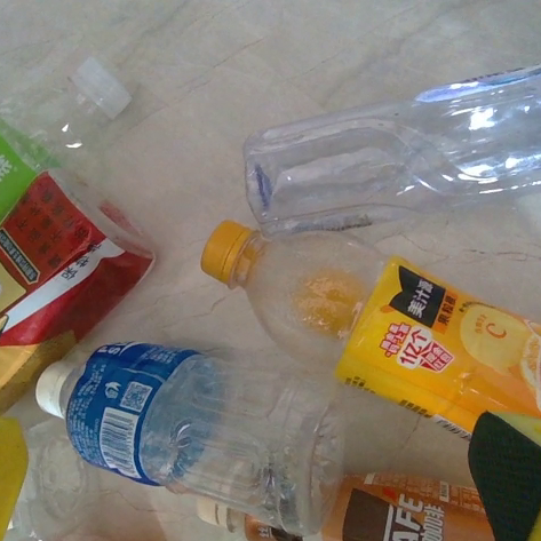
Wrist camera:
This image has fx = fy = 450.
- If a cursor that belongs on the bottle at <476, 141> sat on the white cap at <94, 81> instead, which way would it be off, right or left? Return JSON.
- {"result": "left"}
- Which is horizontally closer to the right edge of the image, the white cap at <94, 81> or the bottle at <476, 141>? Return JSON.
- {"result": "the bottle"}
